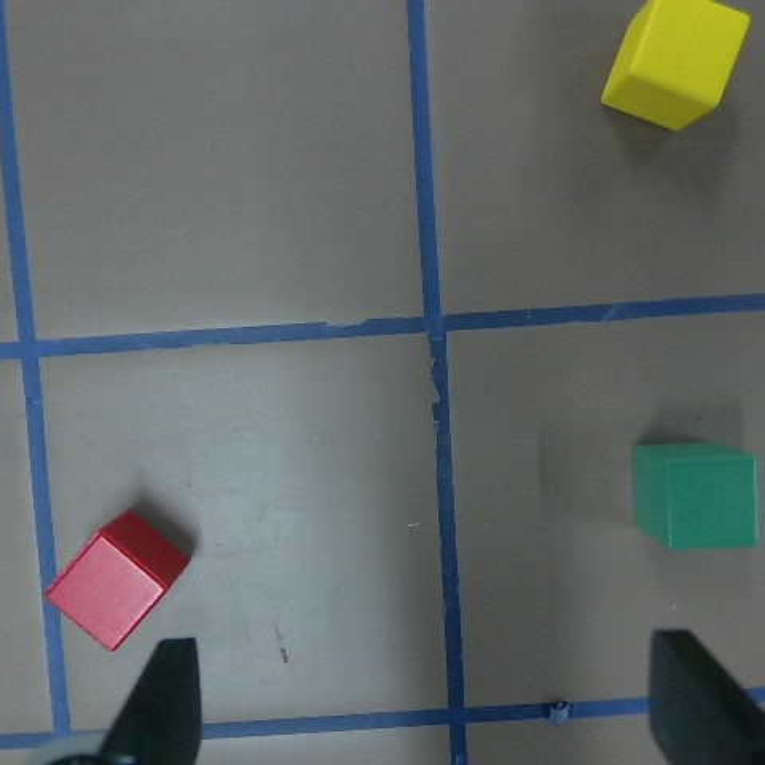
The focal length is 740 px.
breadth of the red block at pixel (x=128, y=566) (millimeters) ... 65
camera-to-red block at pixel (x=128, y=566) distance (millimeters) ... 395
